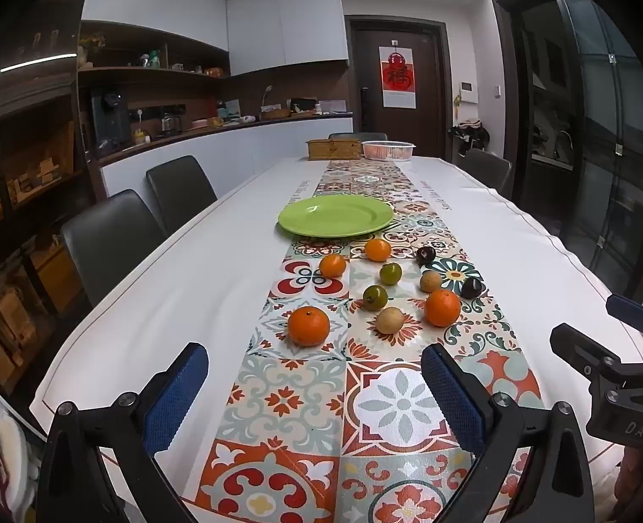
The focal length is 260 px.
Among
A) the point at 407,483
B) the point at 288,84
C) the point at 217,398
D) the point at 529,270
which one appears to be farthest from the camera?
the point at 288,84

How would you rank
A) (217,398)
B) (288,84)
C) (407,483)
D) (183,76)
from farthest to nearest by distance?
(288,84) > (183,76) > (217,398) > (407,483)

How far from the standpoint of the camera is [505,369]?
187mm

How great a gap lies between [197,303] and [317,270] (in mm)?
170

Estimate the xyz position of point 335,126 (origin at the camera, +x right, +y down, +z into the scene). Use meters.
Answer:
(0.121, -1.131, 1.953)

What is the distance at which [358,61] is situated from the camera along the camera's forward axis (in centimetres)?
196.3

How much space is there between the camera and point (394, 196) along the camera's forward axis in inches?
24.82

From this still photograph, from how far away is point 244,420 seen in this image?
0.571 feet

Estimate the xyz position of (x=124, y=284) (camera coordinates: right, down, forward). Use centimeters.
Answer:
(-34.2, 3.7, 35.4)

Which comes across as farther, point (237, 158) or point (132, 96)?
point (237, 158)

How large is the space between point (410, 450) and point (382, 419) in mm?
35

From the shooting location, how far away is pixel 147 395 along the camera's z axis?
0.202ft

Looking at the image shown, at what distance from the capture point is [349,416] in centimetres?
17.5

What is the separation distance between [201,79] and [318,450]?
238.3cm

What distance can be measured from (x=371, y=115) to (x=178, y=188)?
78.86 inches

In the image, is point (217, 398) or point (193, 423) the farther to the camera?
point (217, 398)

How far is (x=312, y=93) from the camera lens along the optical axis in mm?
2025

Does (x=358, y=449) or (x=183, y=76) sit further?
(x=183, y=76)

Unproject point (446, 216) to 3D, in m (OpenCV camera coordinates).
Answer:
(0.269, -0.098, 0.506)

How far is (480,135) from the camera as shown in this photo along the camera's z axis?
69.24 inches

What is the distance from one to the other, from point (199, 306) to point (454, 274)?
13.55 inches

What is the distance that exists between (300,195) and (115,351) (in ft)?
1.879

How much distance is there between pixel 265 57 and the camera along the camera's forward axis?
5.393 feet
